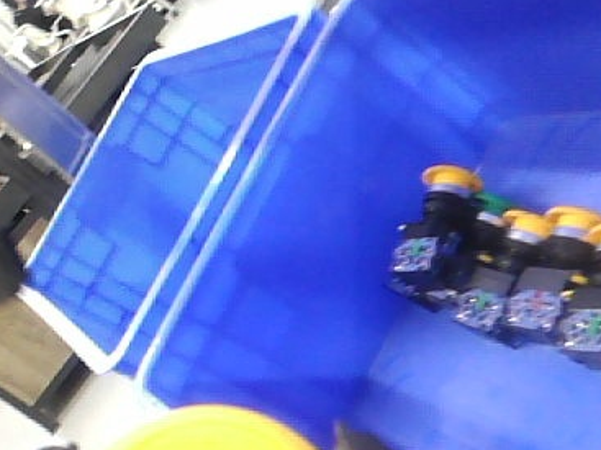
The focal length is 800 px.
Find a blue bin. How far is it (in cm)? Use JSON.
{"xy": [158, 175], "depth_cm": 99.5}
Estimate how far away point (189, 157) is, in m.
1.001
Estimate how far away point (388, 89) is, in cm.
56.3
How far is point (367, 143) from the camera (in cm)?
56.3
